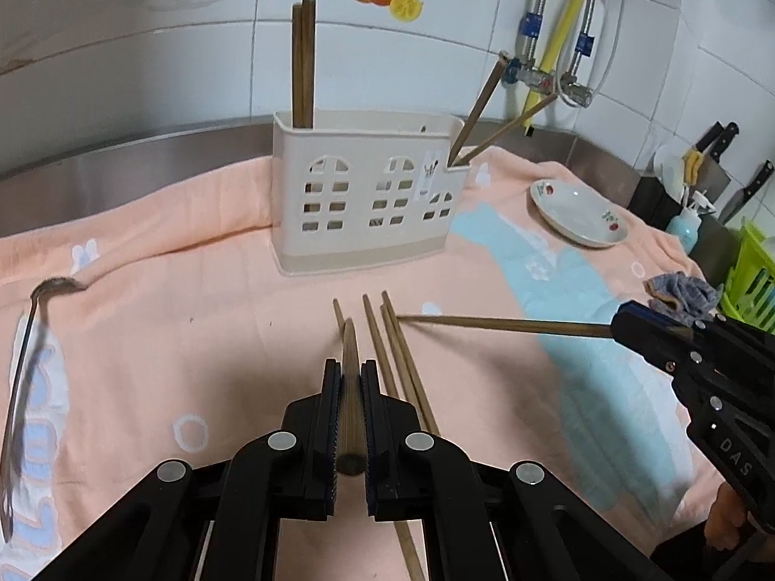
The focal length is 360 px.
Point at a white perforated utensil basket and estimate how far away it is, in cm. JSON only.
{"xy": [365, 186], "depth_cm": 29.7}
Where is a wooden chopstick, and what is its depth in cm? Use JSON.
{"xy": [497, 71], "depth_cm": 20.8}
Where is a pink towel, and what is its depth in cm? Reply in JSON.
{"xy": [188, 346], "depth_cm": 25.7}
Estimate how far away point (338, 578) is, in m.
0.151
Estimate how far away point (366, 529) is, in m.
0.177
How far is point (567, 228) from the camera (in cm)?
45.6
